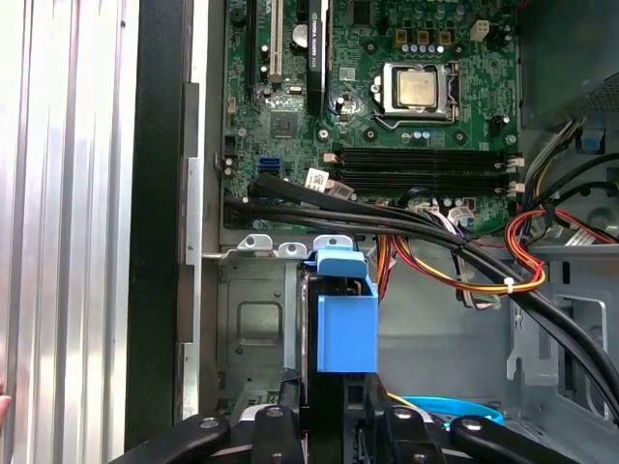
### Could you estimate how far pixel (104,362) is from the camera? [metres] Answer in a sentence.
The range from the camera to pixel (104,362) is 0.318 m.

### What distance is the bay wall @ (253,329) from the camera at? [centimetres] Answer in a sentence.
Relative to the camera, the bay wall @ (253,329) sits at a depth of 31.7 cm.

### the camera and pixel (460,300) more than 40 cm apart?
no

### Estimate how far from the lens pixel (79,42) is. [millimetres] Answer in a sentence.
From where the picture was taken, pixel (79,42) is about 330 mm away.

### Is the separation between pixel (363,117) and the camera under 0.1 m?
no

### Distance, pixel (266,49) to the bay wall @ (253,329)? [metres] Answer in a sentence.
Pixel (266,49) and the bay wall @ (253,329) sit about 0.227 m from each other.

